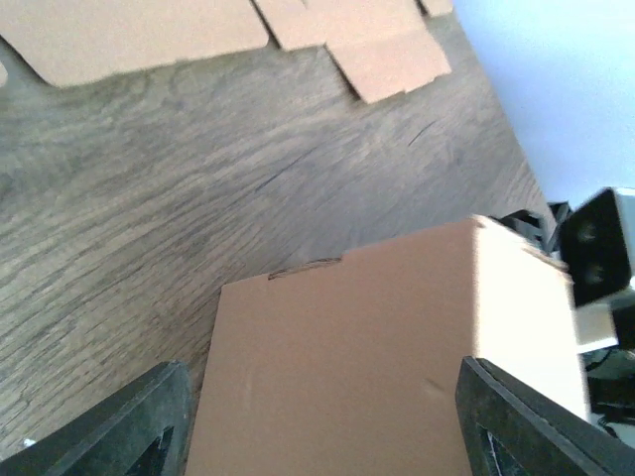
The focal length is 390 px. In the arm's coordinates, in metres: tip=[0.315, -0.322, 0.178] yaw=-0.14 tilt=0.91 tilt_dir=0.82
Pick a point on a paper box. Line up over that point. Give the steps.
Paper box: pixel (335, 354)
Where the gripper would land: (154, 364)
Error right in the image ≈ 0.036 m
Error up in the image ≈ 0.006 m
Image right, in the arm's axes = (cos(yaw), sin(yaw)) = (cos(-0.14), sin(-0.14)) = (0.990, -0.140)
Image up, in the arm's axes = (-sin(yaw), cos(yaw)) = (0.140, 0.990)
Move = error right × image right + error up × image up = 0.036 × (0.990, -0.140) + 0.006 × (0.140, 0.990) = (0.036, 0.001) m
Goal = tip + move = (0.315, -0.322) + (0.036, 0.001) = (0.351, -0.321) m
Length of the move = √(0.036² + 0.001²) = 0.036 m
Lined up before moving (within 0.02 m)? 0.036 ≥ 0.02, so no
